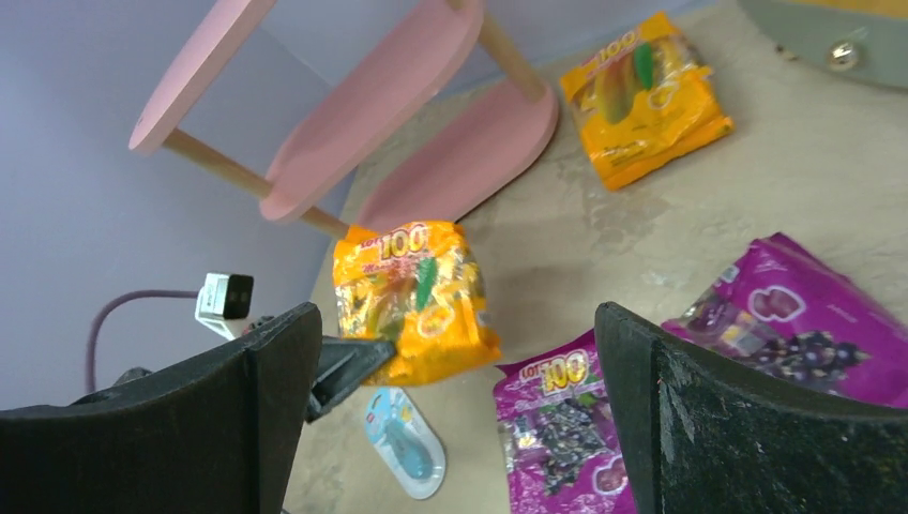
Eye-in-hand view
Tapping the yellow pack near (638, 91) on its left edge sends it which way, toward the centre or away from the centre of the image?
away from the centre
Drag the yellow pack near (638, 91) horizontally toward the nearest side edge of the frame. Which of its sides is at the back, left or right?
left
